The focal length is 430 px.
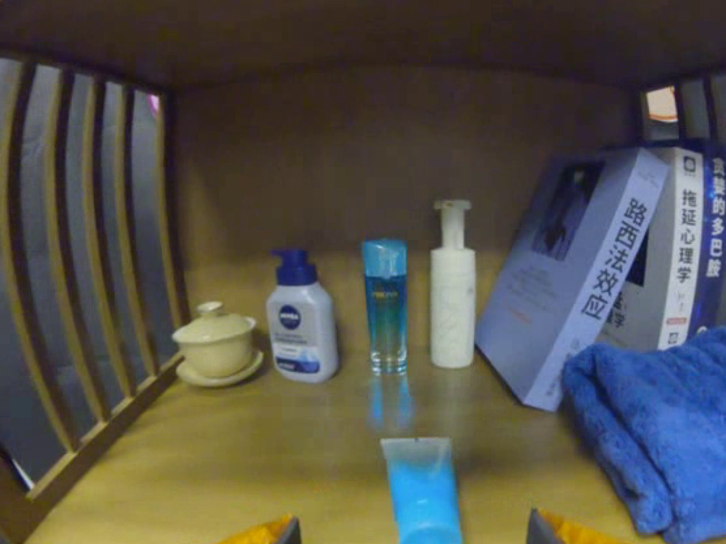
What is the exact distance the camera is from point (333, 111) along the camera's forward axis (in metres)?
0.439

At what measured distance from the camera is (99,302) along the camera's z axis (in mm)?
318

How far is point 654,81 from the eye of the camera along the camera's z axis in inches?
14.05

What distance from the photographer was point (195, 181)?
1.501 feet

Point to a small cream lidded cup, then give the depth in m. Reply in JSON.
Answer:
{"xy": [217, 341], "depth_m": 0.376}

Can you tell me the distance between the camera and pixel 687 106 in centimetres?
31.3

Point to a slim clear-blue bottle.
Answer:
(384, 304)

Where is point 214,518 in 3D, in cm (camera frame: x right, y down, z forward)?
(-9.5, 16.0, 20.3)

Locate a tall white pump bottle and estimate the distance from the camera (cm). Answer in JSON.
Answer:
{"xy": [453, 287], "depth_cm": 39.8}

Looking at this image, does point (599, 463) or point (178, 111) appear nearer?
point (599, 463)

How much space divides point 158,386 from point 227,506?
0.211 m

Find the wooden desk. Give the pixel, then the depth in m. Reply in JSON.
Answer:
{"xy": [199, 488], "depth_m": 0.233}

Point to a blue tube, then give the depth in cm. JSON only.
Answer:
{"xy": [422, 498], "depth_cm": 17.4}

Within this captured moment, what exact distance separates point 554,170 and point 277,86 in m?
0.316

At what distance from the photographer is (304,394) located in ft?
1.212

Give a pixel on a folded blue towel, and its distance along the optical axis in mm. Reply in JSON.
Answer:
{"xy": [705, 429], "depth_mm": 160}

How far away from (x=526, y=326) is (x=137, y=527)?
34.6 cm

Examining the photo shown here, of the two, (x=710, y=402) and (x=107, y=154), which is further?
(x=107, y=154)

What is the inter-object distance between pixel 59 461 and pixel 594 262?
432 millimetres

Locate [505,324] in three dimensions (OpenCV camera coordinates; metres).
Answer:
(0.136, 0.054, 0.390)

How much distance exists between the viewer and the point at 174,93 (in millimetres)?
429

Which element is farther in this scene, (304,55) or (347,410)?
(304,55)

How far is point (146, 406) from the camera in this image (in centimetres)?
35.2
